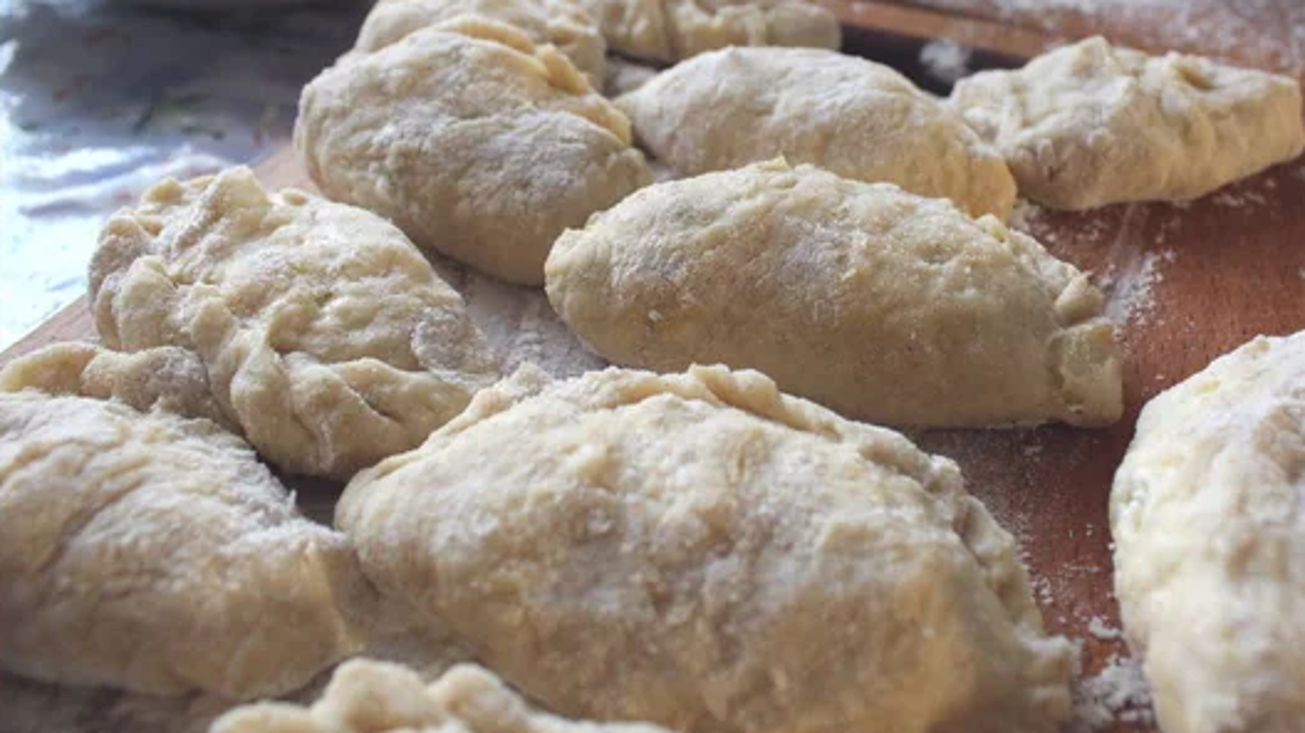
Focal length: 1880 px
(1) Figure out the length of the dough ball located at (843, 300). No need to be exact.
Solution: I'd say 95 millimeters.
